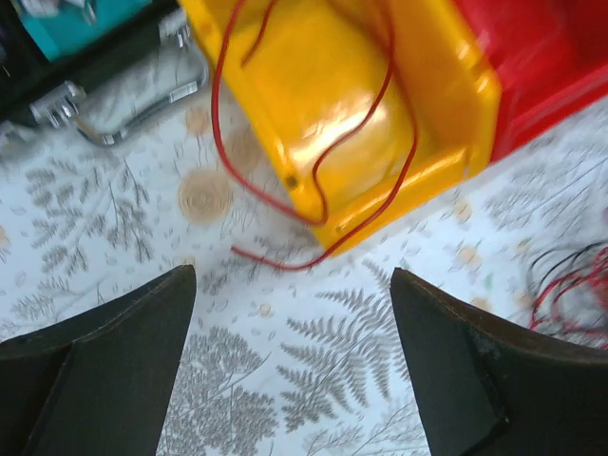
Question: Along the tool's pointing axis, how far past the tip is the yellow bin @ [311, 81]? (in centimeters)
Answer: approximately 16.9cm

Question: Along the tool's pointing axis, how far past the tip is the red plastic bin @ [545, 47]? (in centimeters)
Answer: approximately 19.0cm

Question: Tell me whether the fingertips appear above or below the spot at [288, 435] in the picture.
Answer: above

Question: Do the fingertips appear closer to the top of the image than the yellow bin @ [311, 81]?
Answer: no

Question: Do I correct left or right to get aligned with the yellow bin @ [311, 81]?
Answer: right

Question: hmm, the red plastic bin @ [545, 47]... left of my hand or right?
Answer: right

